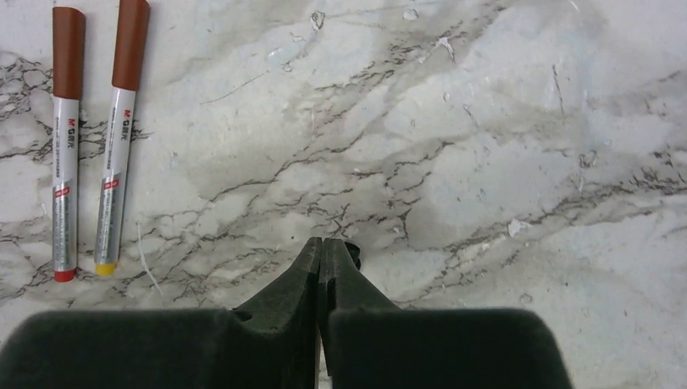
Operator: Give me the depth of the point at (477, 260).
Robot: 17.9 cm.
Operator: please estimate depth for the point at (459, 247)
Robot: 17.9 cm.
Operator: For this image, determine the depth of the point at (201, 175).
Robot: 18.8 cm.
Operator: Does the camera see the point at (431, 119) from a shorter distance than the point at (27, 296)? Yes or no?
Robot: Yes.
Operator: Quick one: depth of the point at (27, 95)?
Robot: 19.1 cm.
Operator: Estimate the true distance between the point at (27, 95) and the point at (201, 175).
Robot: 10.2 cm.
